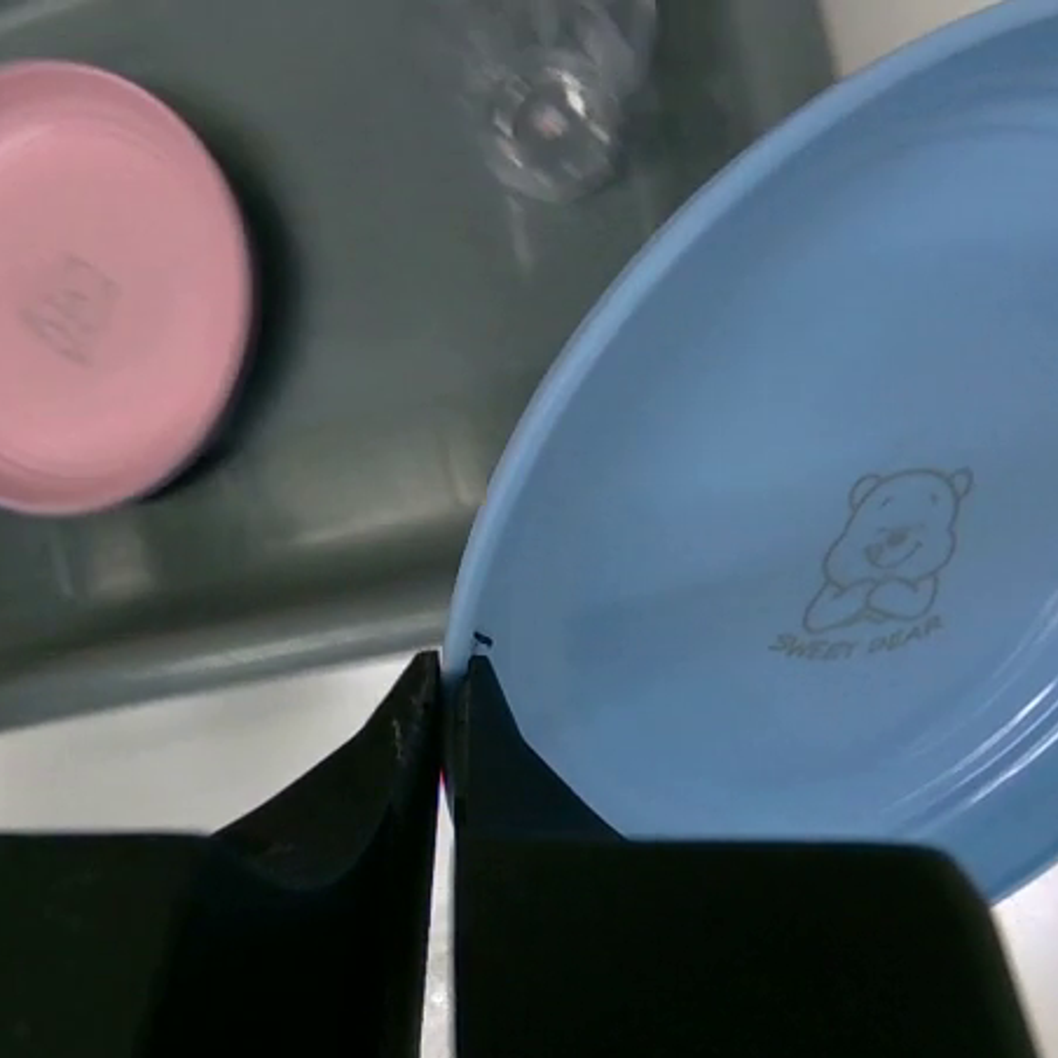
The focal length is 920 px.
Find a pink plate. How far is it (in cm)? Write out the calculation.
Location: (55, 291)
Opposite edges: (49, 62), (49, 513)
Size in the image = 513 - 62 = 451 px
True size: about 20.1 cm
Depth = focal length * true size / size in the image = 920 * 20.1 / 451 = 41.0 cm
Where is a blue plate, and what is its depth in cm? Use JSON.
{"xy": [846, 544], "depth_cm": 17.2}
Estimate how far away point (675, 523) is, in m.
0.16
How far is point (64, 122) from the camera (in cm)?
41.6
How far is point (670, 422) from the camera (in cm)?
14.7
